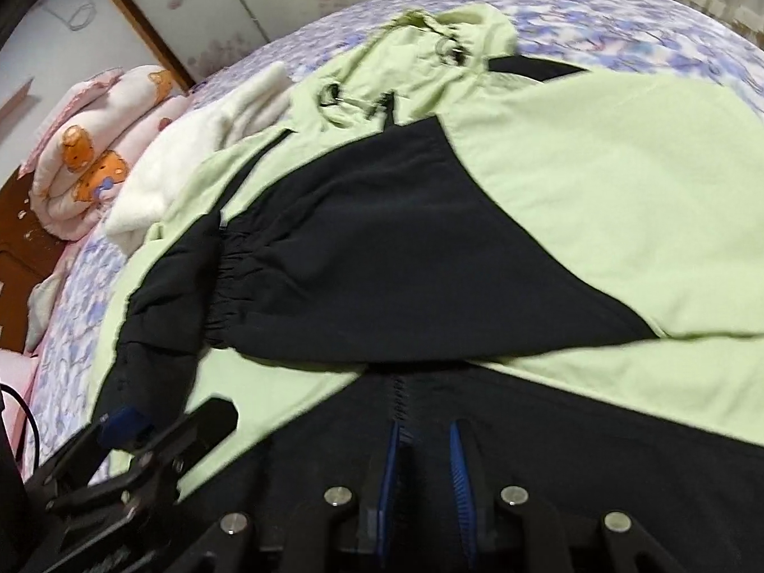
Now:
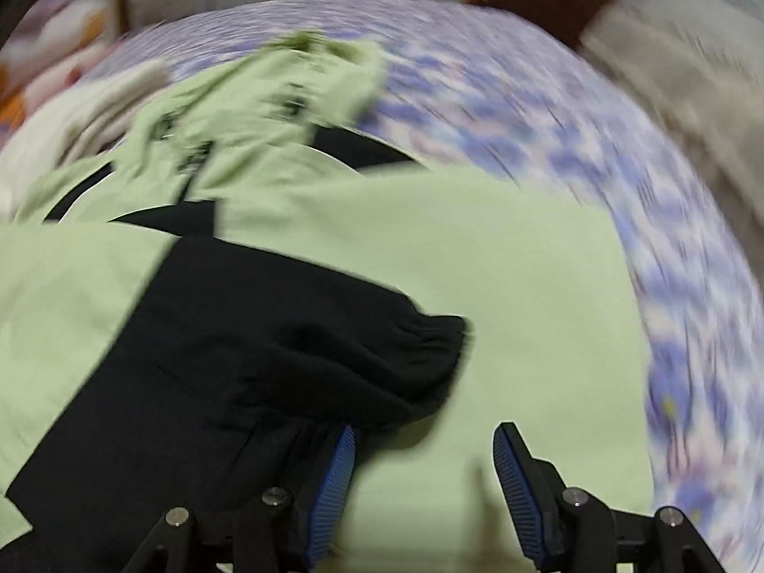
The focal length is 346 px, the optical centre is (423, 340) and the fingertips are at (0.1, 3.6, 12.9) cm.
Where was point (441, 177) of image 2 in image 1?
[607, 76]
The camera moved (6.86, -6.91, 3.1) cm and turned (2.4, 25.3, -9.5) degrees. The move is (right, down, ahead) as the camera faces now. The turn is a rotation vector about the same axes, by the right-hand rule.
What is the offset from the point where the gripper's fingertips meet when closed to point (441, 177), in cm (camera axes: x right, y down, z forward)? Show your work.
Match in image 1: (607, 76)
Lens distortion: too large to triangulate
Depth by eye ≈ 20.0 cm
Right of the camera ≈ 1.1 cm
Down from the camera ≈ -10.3 cm
Offset = (right, down, depth) - fingertips = (1.1, -10.3, 20.0) - (0.1, 3.6, 12.9) = (1.0, -13.9, 7.1) cm
Between the fingers? no
